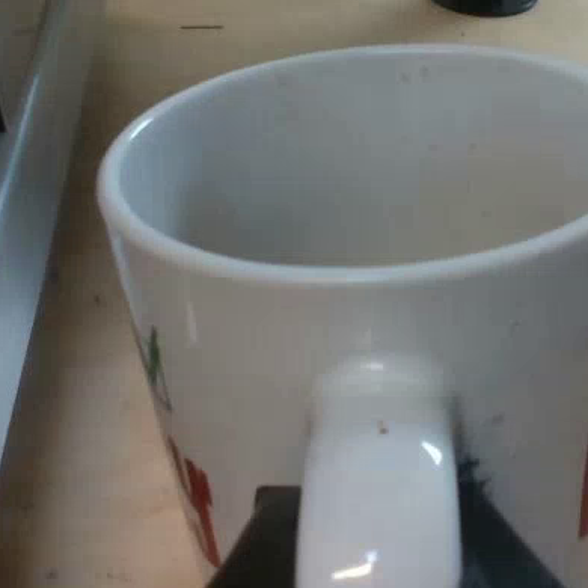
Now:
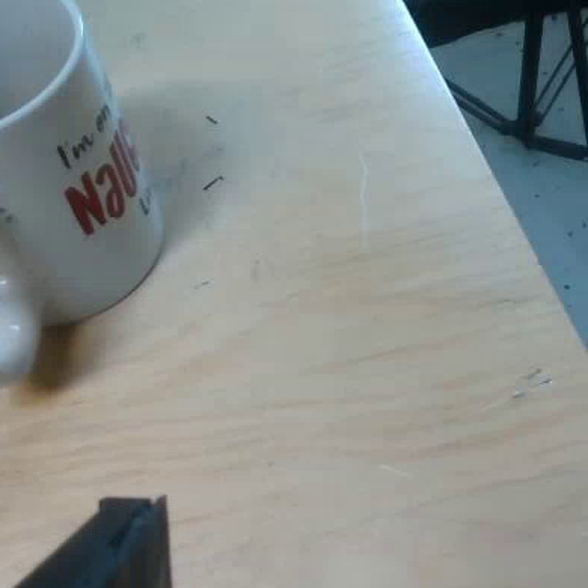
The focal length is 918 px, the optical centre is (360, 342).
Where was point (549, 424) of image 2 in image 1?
out of view
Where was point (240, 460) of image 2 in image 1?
out of view
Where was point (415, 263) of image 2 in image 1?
out of view
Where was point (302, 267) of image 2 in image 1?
out of view
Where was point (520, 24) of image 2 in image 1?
out of view
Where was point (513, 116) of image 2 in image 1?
out of view
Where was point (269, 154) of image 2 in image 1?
out of view
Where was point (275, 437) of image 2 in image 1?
out of view
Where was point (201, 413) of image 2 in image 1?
out of view
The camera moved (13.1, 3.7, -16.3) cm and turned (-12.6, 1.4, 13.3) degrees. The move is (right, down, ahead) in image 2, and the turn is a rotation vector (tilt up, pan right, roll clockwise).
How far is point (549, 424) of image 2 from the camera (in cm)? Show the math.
Same point in image 1: out of view, so can't triangulate
Estimated depth ≈ 30.8 cm
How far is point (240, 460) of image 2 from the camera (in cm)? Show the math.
Same point in image 1: out of view, so can't triangulate
Estimated depth ≈ 31.0 cm
